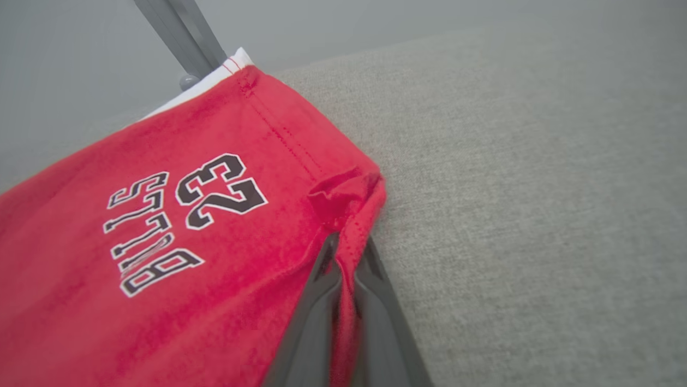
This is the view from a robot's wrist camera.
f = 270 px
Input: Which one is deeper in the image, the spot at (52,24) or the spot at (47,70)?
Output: The spot at (47,70)
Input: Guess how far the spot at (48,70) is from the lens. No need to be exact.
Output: 0.48 meters
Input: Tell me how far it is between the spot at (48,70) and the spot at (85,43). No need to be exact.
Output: 0.12 meters
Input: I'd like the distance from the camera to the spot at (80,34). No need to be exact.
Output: 0.43 meters
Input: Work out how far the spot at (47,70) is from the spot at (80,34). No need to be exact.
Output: 0.13 meters
